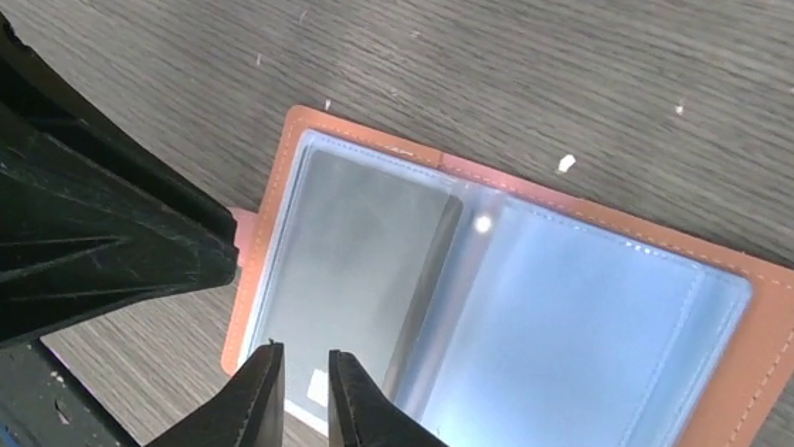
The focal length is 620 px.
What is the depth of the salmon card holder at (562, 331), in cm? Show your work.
True span ≈ 16.2 cm
Opposite edges: (247, 247), (764, 417)
Apparent span = sqrt((764 - 247)^2 + (417 - 247)^2) = 544 px
Distance = focal length * true span / apparent span = 620 * 16.2 / 544 = 18.5 cm
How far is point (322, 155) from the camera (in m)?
0.206
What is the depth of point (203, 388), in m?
0.254
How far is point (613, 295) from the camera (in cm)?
16.1
